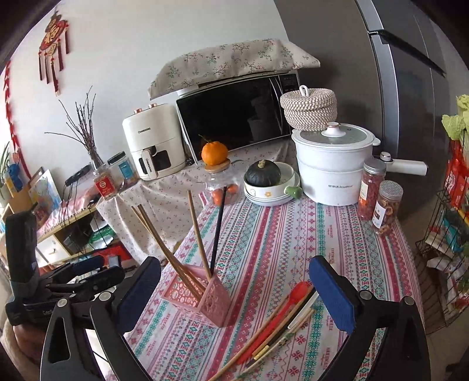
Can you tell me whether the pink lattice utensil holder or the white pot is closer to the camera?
pink lattice utensil holder

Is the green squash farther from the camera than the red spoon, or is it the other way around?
green squash

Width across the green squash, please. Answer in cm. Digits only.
10.1

